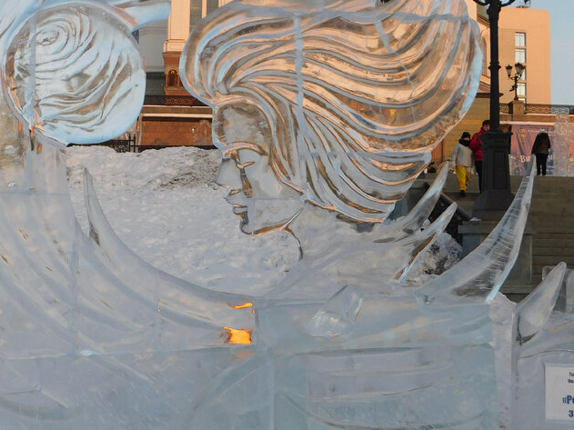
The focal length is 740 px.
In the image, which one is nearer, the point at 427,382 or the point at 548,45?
the point at 427,382

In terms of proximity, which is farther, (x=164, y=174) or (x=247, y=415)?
(x=164, y=174)

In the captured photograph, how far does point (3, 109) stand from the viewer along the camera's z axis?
3.60m

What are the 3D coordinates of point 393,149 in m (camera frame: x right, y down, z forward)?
(0.54, -0.34, 3.82)

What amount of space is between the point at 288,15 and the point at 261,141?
0.65 metres

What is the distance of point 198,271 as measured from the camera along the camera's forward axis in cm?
1060

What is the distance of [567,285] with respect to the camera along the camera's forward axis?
7798 mm

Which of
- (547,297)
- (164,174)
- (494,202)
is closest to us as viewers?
(547,297)

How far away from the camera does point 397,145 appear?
12.5ft

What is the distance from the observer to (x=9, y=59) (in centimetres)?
361

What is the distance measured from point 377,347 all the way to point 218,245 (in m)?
8.37

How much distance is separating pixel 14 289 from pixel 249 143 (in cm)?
137

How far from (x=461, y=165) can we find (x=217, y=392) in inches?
390

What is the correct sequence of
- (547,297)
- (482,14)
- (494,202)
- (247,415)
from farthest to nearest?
(482,14), (494,202), (547,297), (247,415)

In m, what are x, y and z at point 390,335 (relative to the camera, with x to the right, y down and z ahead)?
(0.48, 0.57, 3.49)

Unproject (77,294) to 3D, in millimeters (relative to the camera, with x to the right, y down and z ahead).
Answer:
(-1025, 388, 3584)

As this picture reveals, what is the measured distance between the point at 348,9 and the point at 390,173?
853mm

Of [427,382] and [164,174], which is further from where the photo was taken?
[164,174]

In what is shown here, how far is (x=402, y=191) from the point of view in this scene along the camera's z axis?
154 inches

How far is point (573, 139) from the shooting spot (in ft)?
100

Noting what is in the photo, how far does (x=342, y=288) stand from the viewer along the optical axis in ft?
11.5

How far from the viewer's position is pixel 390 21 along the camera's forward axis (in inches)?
148

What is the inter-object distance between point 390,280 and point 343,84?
1036 millimetres
